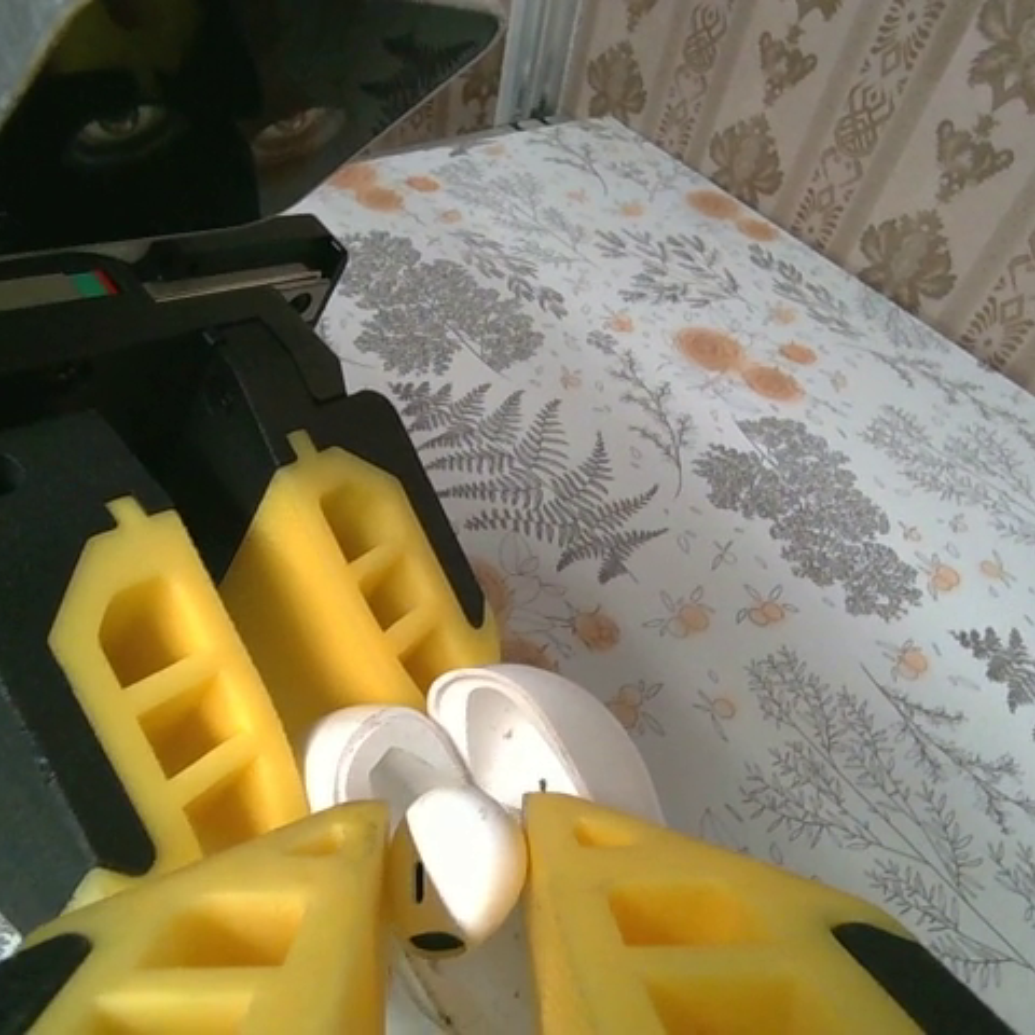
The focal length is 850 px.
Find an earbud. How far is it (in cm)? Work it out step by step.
Pixel: (456, 852)
Edges: (450, 787), (462, 952)
Span in pixels = sqrt((462 - 450)**2 + (952 - 787)**2) = 165 px
Actual span ~ 1.6 cm
Distance = focal length * actual span / span in pixels = 850 * 1.6 / 165 = 8.2 cm
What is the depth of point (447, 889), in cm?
8.0
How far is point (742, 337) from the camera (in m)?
0.50
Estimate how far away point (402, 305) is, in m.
0.49
